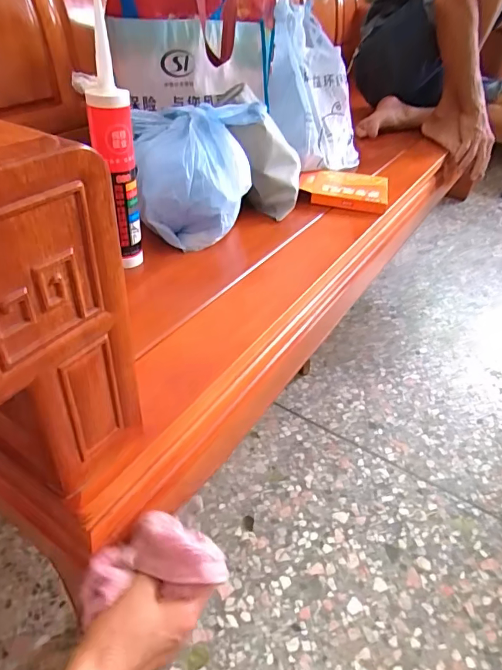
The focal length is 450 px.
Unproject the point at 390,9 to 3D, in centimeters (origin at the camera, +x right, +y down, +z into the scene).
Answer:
(42.3, -99.1, 135.0)

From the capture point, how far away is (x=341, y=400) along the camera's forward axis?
3.286 feet

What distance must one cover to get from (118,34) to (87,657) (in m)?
0.833

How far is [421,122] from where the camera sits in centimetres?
135.2

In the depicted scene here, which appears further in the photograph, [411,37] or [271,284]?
[411,37]

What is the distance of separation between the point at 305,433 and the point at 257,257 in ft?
1.342

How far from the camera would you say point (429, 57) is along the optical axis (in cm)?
130.0

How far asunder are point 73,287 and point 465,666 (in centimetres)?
72.8

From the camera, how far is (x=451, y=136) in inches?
48.92

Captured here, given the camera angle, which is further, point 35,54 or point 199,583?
point 35,54

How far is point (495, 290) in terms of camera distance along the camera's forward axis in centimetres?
148.5

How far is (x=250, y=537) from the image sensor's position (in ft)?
2.446

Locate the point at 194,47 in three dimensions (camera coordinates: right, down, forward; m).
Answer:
(-0.096, -0.485, 0.743)

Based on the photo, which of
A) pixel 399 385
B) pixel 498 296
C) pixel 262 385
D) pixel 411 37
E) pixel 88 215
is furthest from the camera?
pixel 498 296

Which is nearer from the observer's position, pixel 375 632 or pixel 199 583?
pixel 199 583

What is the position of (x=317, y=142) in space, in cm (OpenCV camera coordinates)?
(13.5, -39.3, 91.2)

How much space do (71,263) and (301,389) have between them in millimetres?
791

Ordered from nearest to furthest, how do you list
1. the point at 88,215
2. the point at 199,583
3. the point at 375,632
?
1. the point at 88,215
2. the point at 199,583
3. the point at 375,632

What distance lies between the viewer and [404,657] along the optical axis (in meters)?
0.646

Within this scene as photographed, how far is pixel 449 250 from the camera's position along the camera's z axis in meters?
1.673

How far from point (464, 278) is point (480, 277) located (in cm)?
6.6

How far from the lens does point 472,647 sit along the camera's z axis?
0.667m

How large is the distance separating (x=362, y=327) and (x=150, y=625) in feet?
3.137
